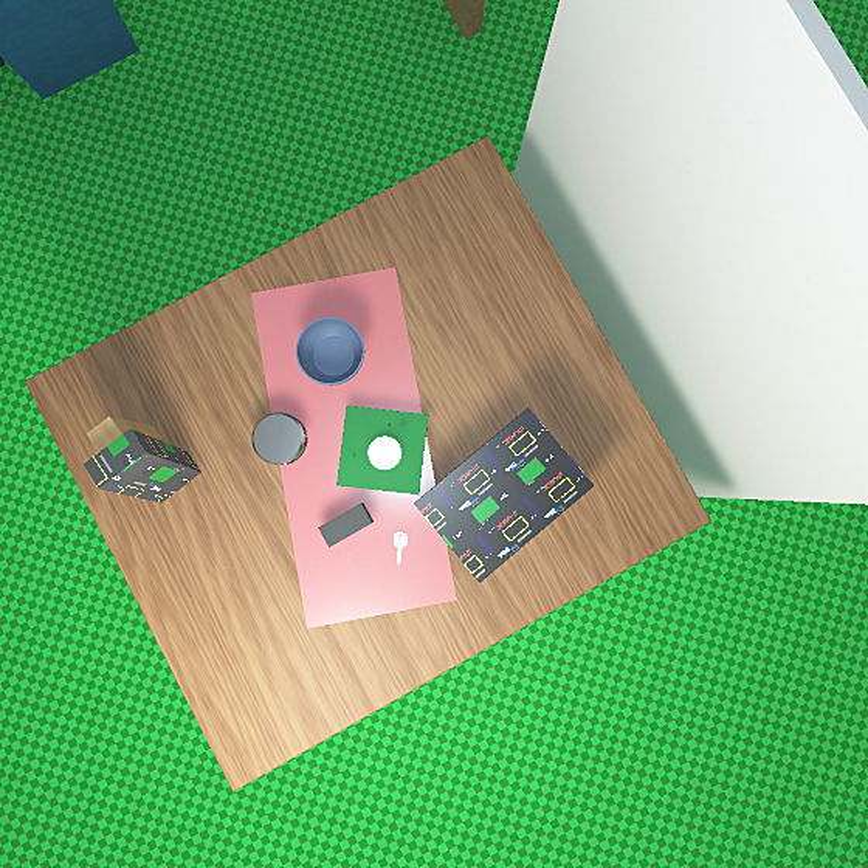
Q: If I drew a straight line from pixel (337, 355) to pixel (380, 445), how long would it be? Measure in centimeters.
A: 16.9
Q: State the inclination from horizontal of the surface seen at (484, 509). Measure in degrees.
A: 0
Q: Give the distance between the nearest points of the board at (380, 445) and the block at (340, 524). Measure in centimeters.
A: 2.2
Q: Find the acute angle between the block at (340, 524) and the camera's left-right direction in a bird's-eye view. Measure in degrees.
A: 30
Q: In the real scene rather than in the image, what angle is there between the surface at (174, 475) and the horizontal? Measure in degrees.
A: 80
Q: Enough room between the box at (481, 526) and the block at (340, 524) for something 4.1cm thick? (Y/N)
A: Y.
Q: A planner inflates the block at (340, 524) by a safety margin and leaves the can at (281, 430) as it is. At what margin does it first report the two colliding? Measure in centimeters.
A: 11.4
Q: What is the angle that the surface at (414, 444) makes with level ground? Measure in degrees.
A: 1
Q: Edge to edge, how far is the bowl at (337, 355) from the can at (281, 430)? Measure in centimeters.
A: 6.6
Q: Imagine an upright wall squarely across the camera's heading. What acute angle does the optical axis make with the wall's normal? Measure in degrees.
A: 86
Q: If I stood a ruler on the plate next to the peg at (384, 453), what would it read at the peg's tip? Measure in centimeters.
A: 0.8
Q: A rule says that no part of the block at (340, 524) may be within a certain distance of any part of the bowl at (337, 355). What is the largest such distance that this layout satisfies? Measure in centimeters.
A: 19.3
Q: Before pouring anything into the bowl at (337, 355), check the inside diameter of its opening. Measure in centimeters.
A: 10.4
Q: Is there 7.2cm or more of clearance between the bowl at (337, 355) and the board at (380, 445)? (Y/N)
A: N.
